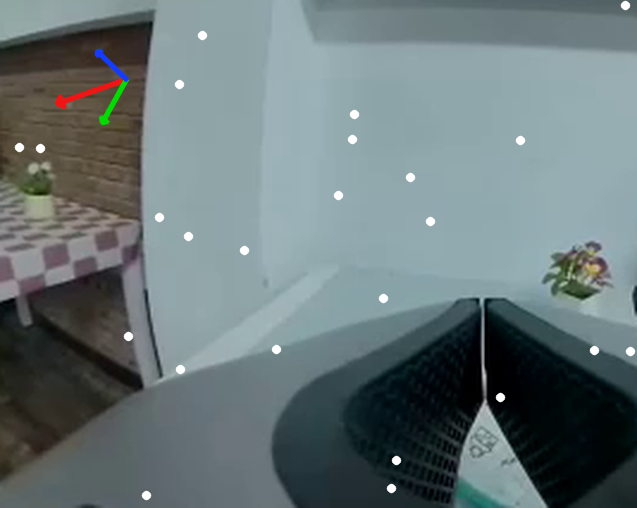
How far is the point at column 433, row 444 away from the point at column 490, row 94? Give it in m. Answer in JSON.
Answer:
{"answer_m": 0.816}
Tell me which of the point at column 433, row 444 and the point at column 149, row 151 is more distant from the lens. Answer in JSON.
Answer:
{"answer": "point at column 149, row 151"}
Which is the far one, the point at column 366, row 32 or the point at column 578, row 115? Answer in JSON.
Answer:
{"answer": "point at column 366, row 32"}
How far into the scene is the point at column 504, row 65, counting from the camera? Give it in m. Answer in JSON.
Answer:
{"answer_m": 0.670}
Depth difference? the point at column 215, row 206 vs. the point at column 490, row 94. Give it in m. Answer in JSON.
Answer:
{"answer_m": 0.211}
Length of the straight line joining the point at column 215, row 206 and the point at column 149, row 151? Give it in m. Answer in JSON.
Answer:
{"answer_m": 0.269}
